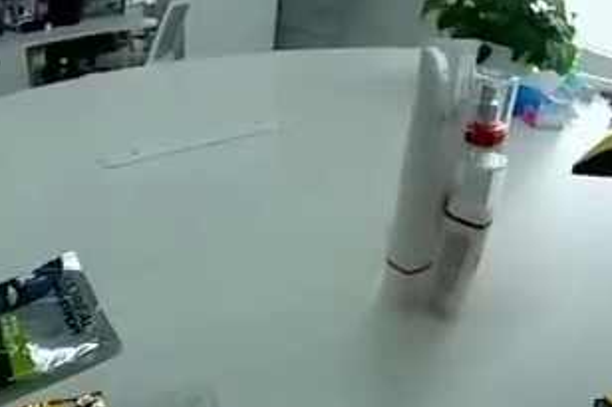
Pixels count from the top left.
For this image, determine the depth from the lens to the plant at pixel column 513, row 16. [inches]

The range from the camera to the plant at pixel column 513, row 16 is 32.8 inches.

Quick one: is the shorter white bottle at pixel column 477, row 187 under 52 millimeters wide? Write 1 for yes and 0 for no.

1

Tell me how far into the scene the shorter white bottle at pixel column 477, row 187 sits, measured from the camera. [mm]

The range from the camera to the shorter white bottle at pixel column 477, row 187 is 246 millimeters.

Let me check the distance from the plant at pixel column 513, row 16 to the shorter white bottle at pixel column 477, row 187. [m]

Taking depth into account, the plant at pixel column 513, row 16 and the shorter white bottle at pixel column 477, row 187 are 0.796 meters apart.

